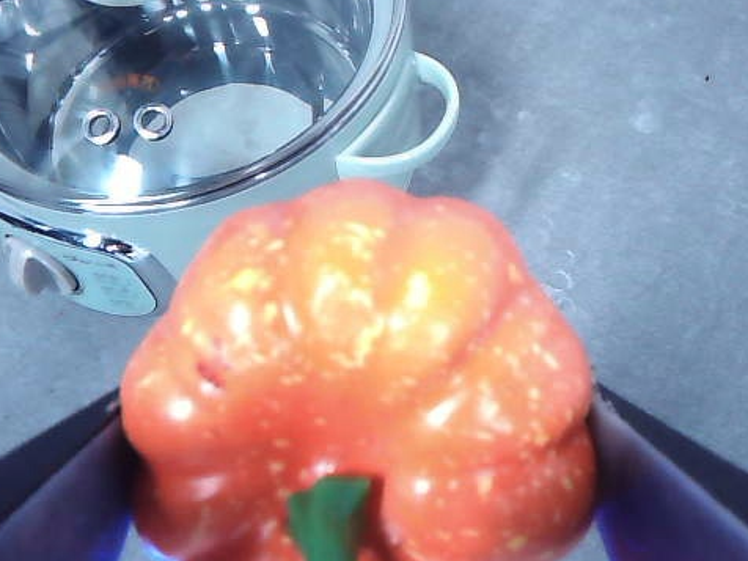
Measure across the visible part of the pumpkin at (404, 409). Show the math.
True size ≈ 6.5 cm
Endpoints: (123, 409), (588, 409)
Apparent size = 588 - 123 = 465 px
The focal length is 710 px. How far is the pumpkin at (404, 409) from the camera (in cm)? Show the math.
Depth = focal length · true size / apparent size = 710 · 6.5 / 465 = 9.9 cm
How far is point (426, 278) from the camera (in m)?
0.098
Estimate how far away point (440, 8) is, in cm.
52.4
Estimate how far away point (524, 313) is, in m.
0.104
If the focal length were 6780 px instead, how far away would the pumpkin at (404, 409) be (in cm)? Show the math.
Depth = focal length · true size / apparent size = 6780 · 6.5 / 465 = 94.8 cm
